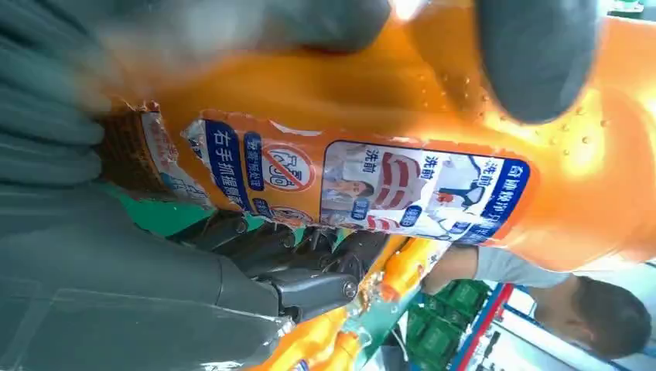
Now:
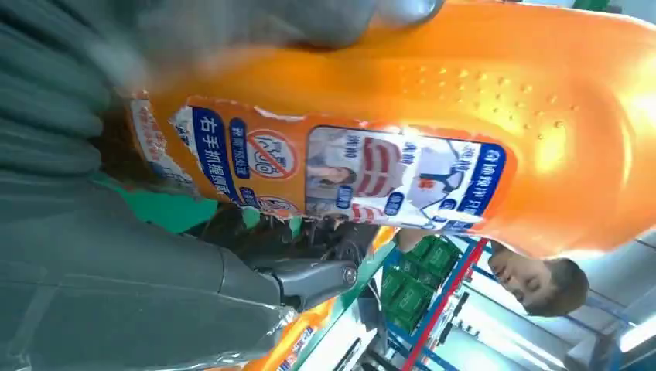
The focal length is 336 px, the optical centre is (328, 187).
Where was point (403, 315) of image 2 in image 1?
[430, 358]
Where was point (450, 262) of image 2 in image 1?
[479, 300]
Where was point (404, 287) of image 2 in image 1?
[430, 326]
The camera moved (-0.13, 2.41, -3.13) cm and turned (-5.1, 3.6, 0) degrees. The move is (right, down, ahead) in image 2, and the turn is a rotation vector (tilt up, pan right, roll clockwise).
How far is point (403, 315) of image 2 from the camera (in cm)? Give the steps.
Same point in image 1: (430, 358)
Lens distortion: small
Corrected for the turn = (430, 358) rotated by (5.1, -3.6, 0) degrees = (404, 319)
Shift in y = 319 − 315 = 4 px, too small to triangulate
Depth ≈ 261.8 cm
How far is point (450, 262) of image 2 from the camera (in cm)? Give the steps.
Same point in image 1: (479, 300)
Lens distortion: small
Corrected for the turn = (479, 300) rotated by (5.1, -3.6, 0) degrees = (451, 265)
Shift in y = 265 − 262 = 3 px, too small to triangulate
Depth ≈ 286.5 cm
